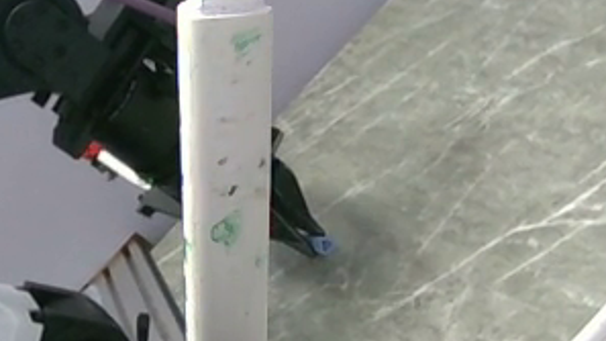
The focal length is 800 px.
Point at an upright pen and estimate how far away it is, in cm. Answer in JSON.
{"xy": [221, 205], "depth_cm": 11.3}
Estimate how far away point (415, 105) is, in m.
0.630
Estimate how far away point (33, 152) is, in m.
0.751
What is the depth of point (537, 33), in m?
0.576
